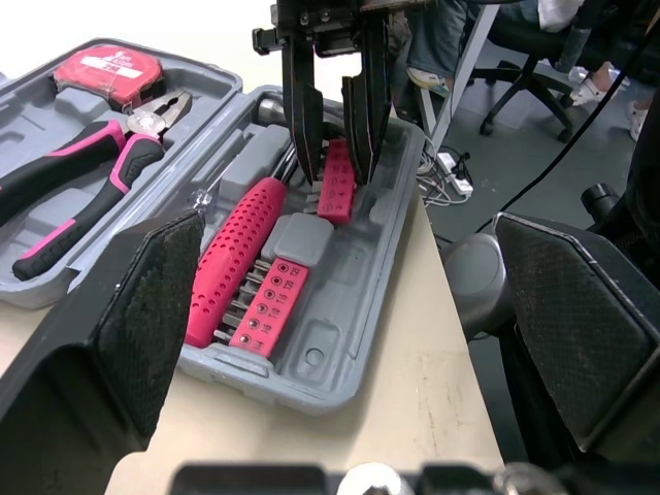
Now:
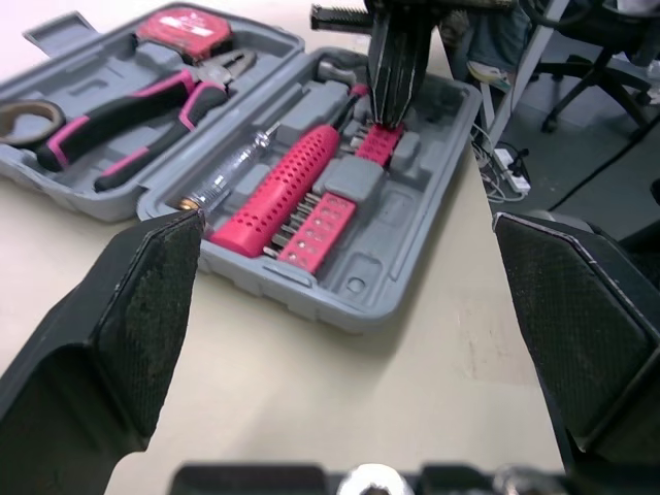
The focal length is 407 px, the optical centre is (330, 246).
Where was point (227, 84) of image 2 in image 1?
[161, 133]
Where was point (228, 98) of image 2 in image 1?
[164, 151]
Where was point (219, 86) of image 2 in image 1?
[152, 137]
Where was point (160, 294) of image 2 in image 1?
on the gripper
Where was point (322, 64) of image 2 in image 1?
[262, 105]
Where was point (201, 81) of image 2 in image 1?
[132, 133]
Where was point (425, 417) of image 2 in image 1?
out of view
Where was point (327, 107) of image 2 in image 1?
[271, 156]
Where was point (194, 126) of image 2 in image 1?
[128, 188]
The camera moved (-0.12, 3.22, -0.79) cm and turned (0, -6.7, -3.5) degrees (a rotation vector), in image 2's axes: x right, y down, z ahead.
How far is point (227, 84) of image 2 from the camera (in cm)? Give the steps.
Same point in image 1: (161, 133)
Lens distortion: small
Corrected for the turn = (161, 133) rotated by (0, 6.7, 3.5) degrees = (221, 129)
Parallax in y = 129 - 84 = 45 px
Pixels from centre = 129 - 246 = -117 px
Depth = (focal length · move down - pixels from centre · move ahead) / parallax = (407 · 3.22 - (-117) · (-0.79)) / 45 = (1310.54 - 92.43) / 45 = 1218.11 / 45 = 27.1 cm
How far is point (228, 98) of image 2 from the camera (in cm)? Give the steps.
Same point in image 1: (164, 151)
Lens distortion: small
Corrected for the turn = (164, 151) rotated by (0, 6.7, 3.5) degrees = (223, 146)
Parallax in y = 146 - 98 = 48 px
Pixels from centre = 146 - 246 = -100 px
Depth = (focal length · move down - pixels from centre · move ahead) / parallax = (407 · 3.22 - (-100) · (-0.79)) / 48 = (1310.54 - 79) / 48 = 1231.54 / 48 = 25.7 cm
